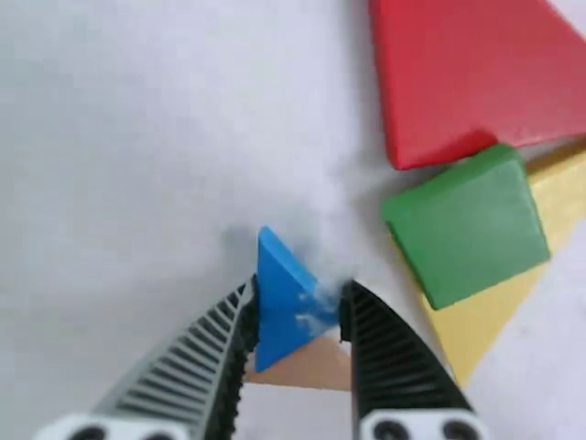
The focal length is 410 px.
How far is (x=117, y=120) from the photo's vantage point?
10.8cm

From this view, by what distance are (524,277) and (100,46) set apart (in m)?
0.134

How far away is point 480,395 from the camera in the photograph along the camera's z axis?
16.5 cm

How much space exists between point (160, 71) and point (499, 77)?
82 millimetres

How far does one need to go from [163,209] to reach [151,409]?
0.190 ft

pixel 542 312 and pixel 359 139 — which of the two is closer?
pixel 359 139

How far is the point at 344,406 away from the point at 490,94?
125mm

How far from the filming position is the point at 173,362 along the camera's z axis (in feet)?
0.295

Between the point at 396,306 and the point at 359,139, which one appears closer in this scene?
the point at 359,139

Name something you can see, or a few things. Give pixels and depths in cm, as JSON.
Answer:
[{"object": "light-blue triangle", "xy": [279, 307], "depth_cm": 11.6}, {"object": "green square", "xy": [467, 225], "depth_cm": 10.8}]

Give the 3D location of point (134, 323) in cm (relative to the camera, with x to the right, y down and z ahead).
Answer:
(-5.4, 3.5, 14.0)

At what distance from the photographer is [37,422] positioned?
0.162 metres

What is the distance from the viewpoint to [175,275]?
0.132 metres

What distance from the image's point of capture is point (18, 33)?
9.6 centimetres

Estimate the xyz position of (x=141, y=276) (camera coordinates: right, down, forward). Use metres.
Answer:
(-0.048, 0.018, 0.131)

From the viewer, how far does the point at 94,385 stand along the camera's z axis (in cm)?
15.4

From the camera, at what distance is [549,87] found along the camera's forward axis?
101mm
